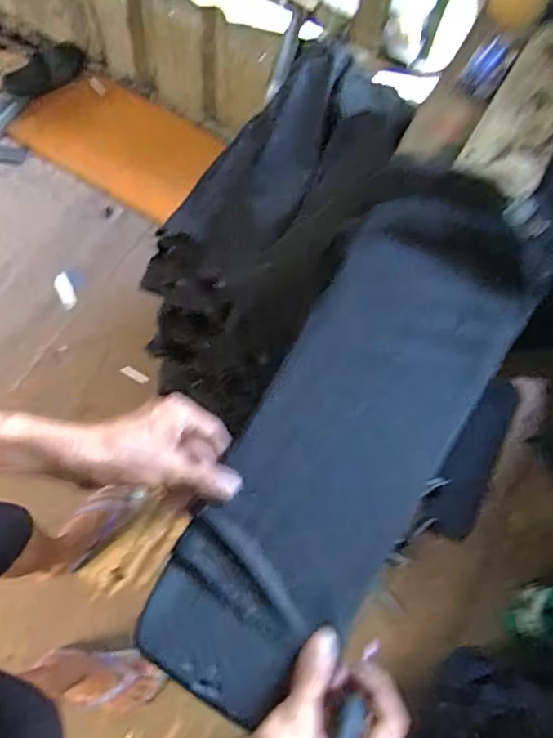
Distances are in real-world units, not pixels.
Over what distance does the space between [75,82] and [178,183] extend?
454 millimetres

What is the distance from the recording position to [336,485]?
0.489m

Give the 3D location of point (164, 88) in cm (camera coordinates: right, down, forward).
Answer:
(-35.3, -88.4, 170.6)

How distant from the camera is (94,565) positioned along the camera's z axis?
122.0 cm

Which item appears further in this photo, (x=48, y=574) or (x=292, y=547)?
(x=48, y=574)

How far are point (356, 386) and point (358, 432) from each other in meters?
0.043

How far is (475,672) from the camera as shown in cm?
112.7

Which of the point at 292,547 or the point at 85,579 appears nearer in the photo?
the point at 292,547

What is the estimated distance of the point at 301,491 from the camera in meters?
0.480

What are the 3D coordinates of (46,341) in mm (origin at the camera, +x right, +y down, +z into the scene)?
(-634, -77, 1505)

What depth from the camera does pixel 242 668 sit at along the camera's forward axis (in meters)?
0.416

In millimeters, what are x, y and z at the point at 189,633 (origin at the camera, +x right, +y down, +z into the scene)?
(-66, 200, 419)

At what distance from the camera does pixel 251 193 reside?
1.004 metres

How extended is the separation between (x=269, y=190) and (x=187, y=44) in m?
0.885

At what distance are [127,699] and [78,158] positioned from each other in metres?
1.569

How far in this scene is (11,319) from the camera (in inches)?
61.19

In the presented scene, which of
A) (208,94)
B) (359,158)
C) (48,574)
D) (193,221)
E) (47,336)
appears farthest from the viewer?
(208,94)

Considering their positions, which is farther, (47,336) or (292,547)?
(47,336)

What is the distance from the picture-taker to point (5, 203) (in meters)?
1.677

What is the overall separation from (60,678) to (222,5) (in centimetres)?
165.6

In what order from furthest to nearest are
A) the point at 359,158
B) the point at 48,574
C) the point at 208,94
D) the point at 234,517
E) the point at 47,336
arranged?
1. the point at 208,94
2. the point at 47,336
3. the point at 48,574
4. the point at 359,158
5. the point at 234,517

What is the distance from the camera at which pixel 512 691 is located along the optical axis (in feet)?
3.494

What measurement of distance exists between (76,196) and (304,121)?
960 millimetres
